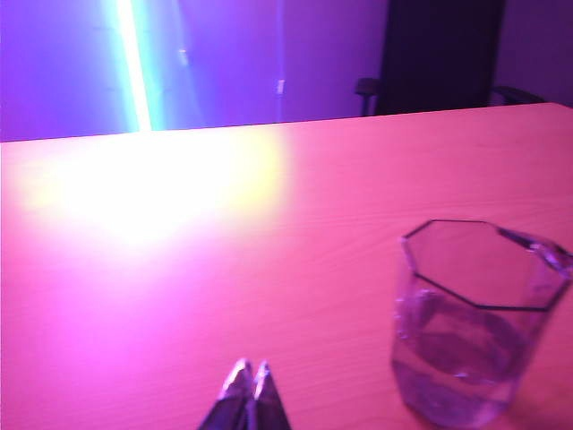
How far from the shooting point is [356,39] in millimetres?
1870

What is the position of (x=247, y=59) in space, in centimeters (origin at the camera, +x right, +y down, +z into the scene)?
(-20.4, -68.6, 178.7)

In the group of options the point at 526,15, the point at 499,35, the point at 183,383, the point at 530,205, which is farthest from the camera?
the point at 526,15

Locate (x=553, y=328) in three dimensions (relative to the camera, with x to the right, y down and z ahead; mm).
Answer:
(199, 86, 312)

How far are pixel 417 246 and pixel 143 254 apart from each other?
261mm

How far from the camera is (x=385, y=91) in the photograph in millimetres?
1761

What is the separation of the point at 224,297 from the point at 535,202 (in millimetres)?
390

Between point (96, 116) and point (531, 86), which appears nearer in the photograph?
point (96, 116)

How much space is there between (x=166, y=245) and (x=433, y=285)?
28.0 cm

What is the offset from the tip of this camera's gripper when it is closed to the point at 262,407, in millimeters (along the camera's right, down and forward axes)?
(3, -1, -15)

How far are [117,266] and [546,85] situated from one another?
217.0cm

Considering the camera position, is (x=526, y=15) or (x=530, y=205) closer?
(x=530, y=205)

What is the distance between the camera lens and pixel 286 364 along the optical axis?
10.92 inches

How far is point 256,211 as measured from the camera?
0.457 meters

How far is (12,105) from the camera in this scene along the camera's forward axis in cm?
161.9

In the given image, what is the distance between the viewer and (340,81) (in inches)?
76.41

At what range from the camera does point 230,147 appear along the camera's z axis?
24.62 inches

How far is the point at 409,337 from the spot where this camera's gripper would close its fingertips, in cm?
14.8

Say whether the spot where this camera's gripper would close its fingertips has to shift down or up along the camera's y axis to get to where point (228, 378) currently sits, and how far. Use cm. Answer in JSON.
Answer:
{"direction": "down", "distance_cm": 6.8}

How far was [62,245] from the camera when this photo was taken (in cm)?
39.3

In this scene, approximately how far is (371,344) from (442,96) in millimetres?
1644

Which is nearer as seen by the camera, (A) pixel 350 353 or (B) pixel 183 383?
(B) pixel 183 383

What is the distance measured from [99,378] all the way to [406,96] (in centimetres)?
171.7

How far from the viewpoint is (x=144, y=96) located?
174.0cm

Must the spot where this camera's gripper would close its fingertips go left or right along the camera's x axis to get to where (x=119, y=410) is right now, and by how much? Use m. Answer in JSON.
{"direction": "left", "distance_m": 0.096}

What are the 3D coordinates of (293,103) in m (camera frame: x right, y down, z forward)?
(-0.005, -0.536, 1.933)

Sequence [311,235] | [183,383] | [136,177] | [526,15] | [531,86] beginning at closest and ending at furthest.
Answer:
[183,383], [311,235], [136,177], [526,15], [531,86]
